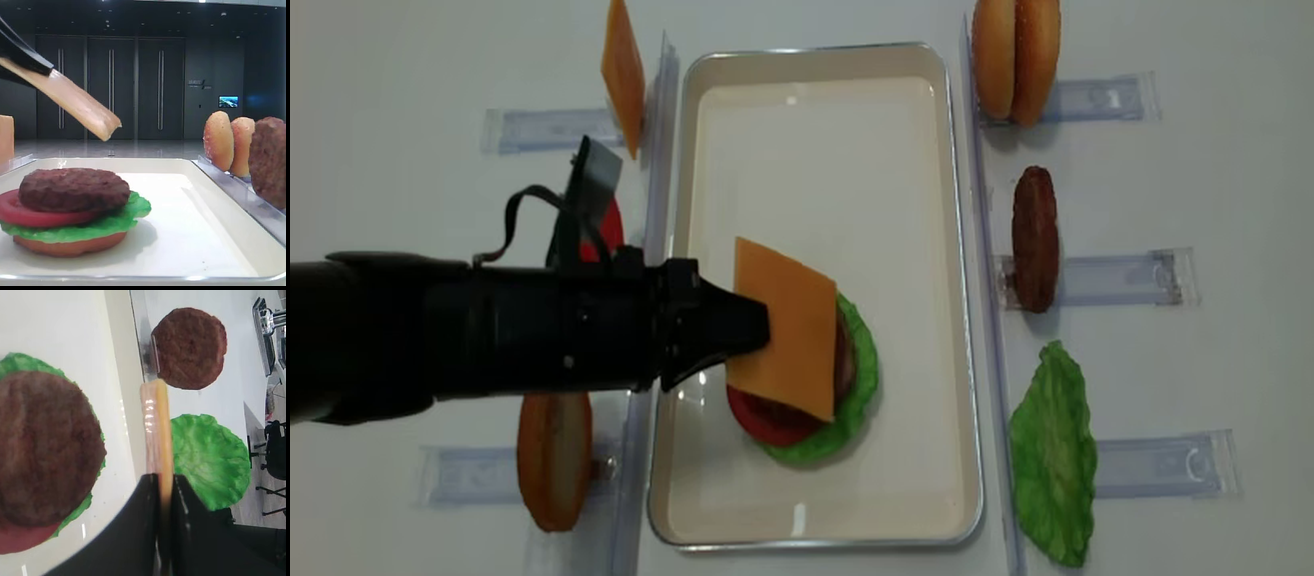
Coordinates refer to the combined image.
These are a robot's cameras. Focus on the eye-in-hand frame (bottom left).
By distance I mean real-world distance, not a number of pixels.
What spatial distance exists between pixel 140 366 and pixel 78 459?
127 mm

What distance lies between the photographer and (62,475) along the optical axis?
0.595ft

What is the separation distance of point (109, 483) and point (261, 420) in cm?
89.5

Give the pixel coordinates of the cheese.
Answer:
(155, 424)

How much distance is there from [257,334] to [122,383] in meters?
0.916

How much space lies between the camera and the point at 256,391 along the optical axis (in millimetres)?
990

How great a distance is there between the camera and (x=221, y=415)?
547 millimetres

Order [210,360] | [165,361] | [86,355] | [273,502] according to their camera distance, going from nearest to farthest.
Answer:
[86,355]
[210,360]
[165,361]
[273,502]

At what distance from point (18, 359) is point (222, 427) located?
0.210 m

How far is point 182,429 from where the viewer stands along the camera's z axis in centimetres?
33.5

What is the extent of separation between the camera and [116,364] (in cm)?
29.0

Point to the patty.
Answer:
(30, 447)

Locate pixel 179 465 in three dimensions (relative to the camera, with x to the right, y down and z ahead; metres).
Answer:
(0.043, 0.039, 0.345)

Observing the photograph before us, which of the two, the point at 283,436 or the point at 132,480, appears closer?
the point at 132,480

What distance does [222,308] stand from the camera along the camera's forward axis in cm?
58.5

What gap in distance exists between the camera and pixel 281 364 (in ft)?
4.746

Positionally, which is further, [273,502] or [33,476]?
[273,502]

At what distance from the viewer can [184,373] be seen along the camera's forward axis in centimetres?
31.1

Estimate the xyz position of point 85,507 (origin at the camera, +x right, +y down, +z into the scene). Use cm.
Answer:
(-4.1, 5.4, 21.9)
